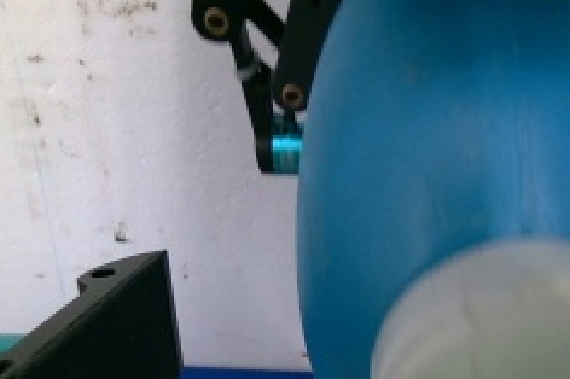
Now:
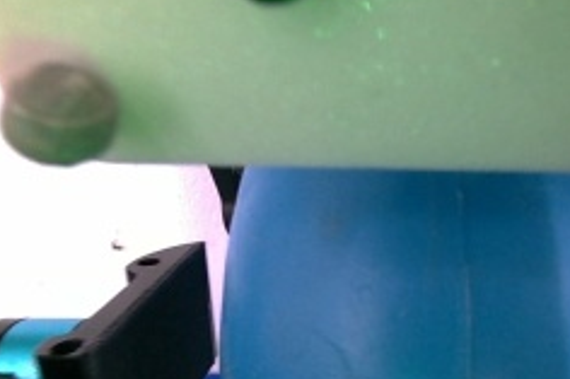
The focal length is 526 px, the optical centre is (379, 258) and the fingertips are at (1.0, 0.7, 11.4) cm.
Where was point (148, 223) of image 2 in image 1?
[151, 215]
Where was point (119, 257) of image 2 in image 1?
[120, 249]
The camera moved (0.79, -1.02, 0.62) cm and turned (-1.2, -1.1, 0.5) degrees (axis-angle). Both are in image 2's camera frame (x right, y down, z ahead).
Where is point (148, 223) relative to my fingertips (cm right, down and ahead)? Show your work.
Same point in image 1: (151, 215)
Lens distortion: small
Corrected for the turn = (151, 215) rotated by (1.2, 1.1, -0.5) degrees = (162, 206)
Disparity in y = 206 - 223 = -17 px
Pixels from centre = 206 - 258 = -52 px
Depth = (focal length * move down - pixels from centre * move ahead) / disparity = (526 * (-1.02) - (-52) * 0.62) / (-17) = (-536.52 - (-32.24)) / (-17) = -504.28 / (-17) = 29.7 cm
Right of the camera = (x - centre x) * depth / focal length = (148 - 379) * 29.7 / 526 = -13.0 cm
Down from the camera = (y - centre y) * depth / focal length = (223 - 258) * 29.7 / 526 = -2.0 cm
From the fingertips = (right, down, depth) - fingertips = (-13.0, -2.0, 29.7) - (1.0, 0.7, 11.4) = (-14.0, -2.7, 18.3) cm
Would closing now pinch that exact spot? no
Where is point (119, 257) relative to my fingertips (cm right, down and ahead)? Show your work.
Same point in image 1: (120, 249)
Lens distortion: small
Corrected for the turn = (120, 249) rotated by (1.2, 1.1, -0.5) degrees = (132, 240)
Disparity in y = 240 - 257 = -17 px
Pixels from centre = 240 - 258 = -18 px
Depth = (focal length * move down - pixels from centre * move ahead) / disparity = (526 * (-1.02) - (-18) * 0.62) / (-17) = (-536.52 - (-11.16)) / (-17) = -525.36 / (-17) = 30.9 cm
Right of the camera = (x - centre x) * depth / focal length = (119 - 379) * 30.9 / 526 = -15.3 cm
Down from the camera = (y - centre y) * depth / focal length = (257 - 258) * 30.9 / 526 = -0.1 cm
From the fingertips = (right, down, depth) - fingertips = (-15.3, -0.1, 30.9) - (1.0, 0.7, 11.4) = (-16.3, -0.8, 19.5) cm
Would closing now pinch that exact spot? no
